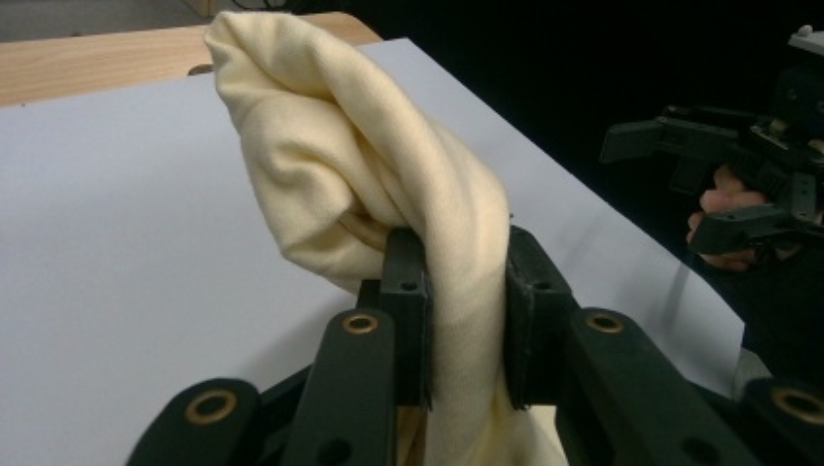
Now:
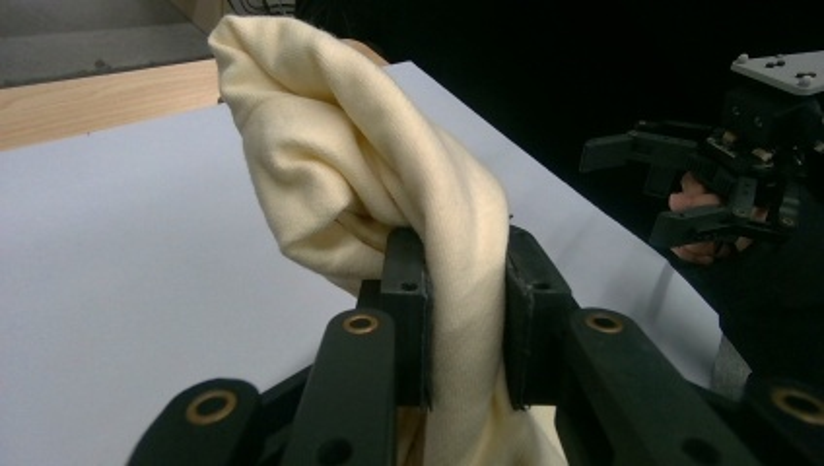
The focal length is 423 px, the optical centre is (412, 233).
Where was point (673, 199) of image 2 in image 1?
[707, 196]
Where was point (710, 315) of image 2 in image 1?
[729, 322]
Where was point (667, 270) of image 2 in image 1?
[683, 273]
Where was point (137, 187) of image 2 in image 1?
[82, 172]
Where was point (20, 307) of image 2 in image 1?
out of view
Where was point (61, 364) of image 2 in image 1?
out of view
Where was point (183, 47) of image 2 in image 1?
[168, 22]
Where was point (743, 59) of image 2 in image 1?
[805, 31]
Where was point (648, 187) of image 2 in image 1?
[673, 183]
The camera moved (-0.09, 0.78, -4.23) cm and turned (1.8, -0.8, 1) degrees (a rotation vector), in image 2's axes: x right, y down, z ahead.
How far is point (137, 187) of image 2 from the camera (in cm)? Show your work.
Same point in image 1: (82, 172)
Lens distortion: small
Without the rotation = (82, 172) rotated by (-1.8, 0.8, -1) degrees = (92, 192)
Parallax in x = 92 - 137 = -45 px
Pixels from centre = 92 - 412 = -320 px
Depth = (focal length · move right - pixels from centre · move ahead) / parallax = (423 · (-0.09) - (-320) · (-4.23)) / (-45) = (-38.07 - 1353.6) / (-45) = -1391.67 / (-45) = 30.9 cm
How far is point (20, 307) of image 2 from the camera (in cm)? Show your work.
Same point in image 1: out of view, so can't triangulate
Depth by eye ≈ 23.2 cm
